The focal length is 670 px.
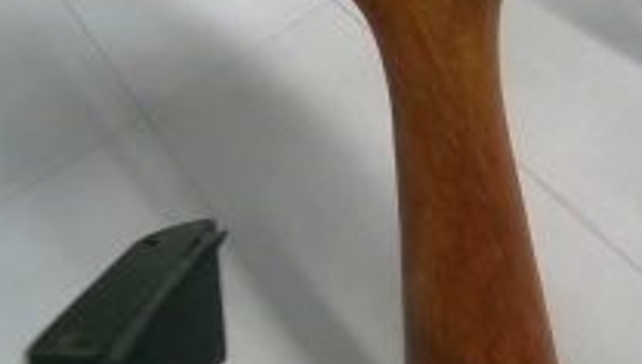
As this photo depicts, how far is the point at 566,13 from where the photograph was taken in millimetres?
257

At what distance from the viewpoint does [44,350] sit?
0.069 meters

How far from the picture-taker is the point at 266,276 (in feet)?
0.727

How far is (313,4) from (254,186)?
0.313 feet

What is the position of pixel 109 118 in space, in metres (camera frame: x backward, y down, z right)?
(-0.284, -0.025, -0.084)

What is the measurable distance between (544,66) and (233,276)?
0.136 metres

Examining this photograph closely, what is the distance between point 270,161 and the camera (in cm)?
25.0

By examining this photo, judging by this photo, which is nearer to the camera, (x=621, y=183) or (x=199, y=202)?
(x=621, y=183)

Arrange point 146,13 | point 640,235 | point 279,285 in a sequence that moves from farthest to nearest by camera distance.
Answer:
1. point 146,13
2. point 279,285
3. point 640,235

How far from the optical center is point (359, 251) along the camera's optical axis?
0.218 meters

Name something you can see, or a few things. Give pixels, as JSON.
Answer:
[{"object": "handle", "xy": [476, 310]}]

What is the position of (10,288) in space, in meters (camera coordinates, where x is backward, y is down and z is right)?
(-0.246, 0.038, -0.108)

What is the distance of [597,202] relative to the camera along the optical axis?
0.207 meters

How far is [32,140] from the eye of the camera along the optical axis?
0.288 meters

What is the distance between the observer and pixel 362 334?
0.659 ft

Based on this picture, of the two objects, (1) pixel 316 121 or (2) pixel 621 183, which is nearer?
(2) pixel 621 183

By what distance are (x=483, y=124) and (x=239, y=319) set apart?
137 millimetres

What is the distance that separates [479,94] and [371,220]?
0.427 ft
